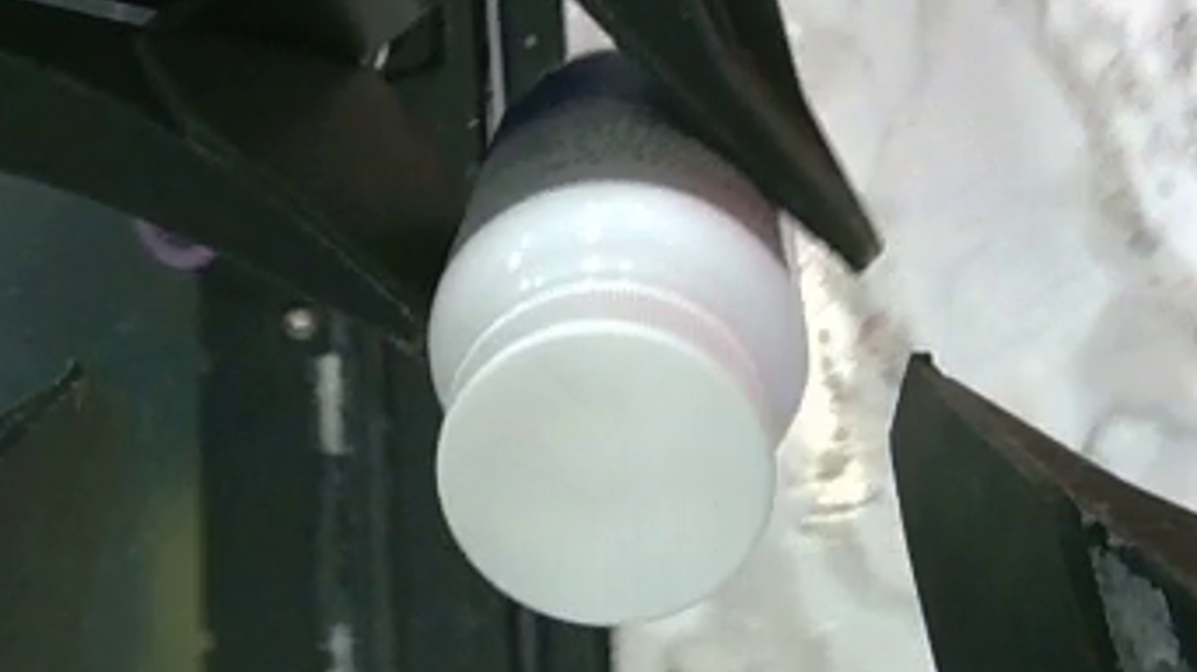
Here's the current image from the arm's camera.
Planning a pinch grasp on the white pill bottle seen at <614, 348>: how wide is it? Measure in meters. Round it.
The white pill bottle seen at <614, 348>: about 0.05 meters.
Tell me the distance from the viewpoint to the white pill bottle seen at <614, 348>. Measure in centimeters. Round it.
Depth: 15 centimeters.
